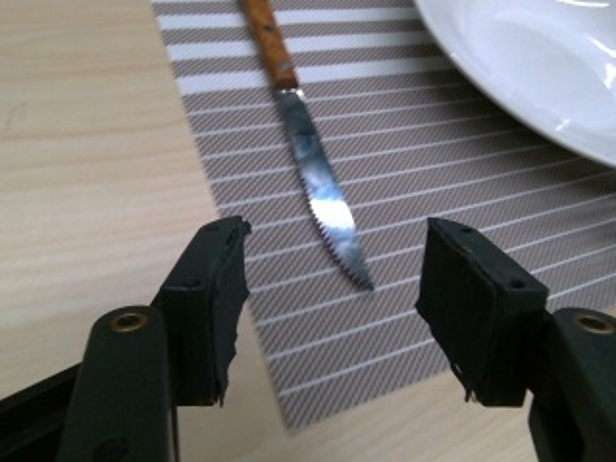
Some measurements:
how far away is point (164, 108) from the camera in this shot
Answer in inches.
Answer:
7.5 inches.
In this picture, how far from the camera is point (251, 95) in inches?
Answer:
8.1 inches.
What is the distance between the camera and point (605, 158) in inches?
Answer:
7.1 inches.
Find the distance between point (543, 203) and the camera. Answer in inches.
Answer:
8.4 inches.
Depth of point (285, 337) minus depth of point (609, 359) in inches?
Answer:
3.6 inches.
